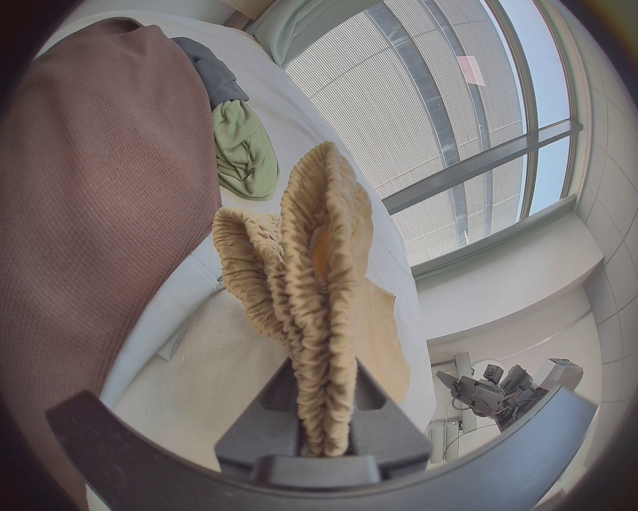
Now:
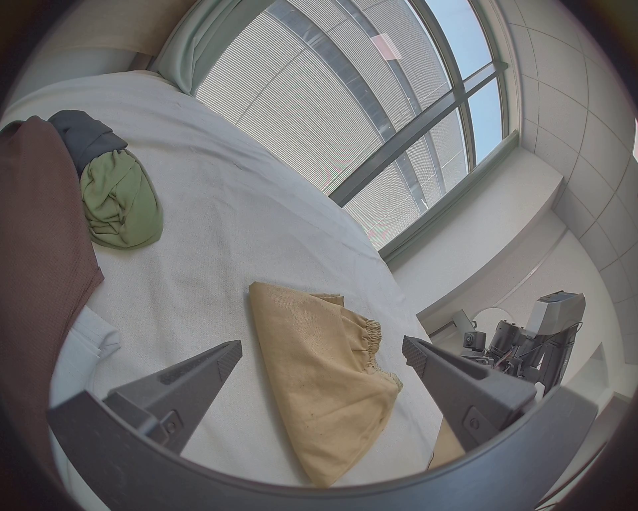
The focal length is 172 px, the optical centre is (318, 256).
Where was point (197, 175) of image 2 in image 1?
[296, 149]
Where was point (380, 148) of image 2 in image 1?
[442, 170]
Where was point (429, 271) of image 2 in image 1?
[450, 303]
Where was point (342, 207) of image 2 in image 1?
[390, 215]
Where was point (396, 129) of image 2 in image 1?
[460, 153]
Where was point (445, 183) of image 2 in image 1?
[493, 223]
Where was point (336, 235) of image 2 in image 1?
[384, 241]
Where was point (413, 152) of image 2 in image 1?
[471, 183]
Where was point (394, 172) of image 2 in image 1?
[446, 197]
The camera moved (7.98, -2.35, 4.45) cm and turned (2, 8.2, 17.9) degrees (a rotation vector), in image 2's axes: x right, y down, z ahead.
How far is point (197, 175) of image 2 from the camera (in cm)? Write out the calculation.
Same point in image 1: (296, 149)
Lens distortion: too large to triangulate
Depth by eye ≈ 27.3 cm
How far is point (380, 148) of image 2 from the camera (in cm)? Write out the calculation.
Same point in image 1: (442, 170)
Lens distortion: too large to triangulate
Depth by eye ≈ 125.6 cm
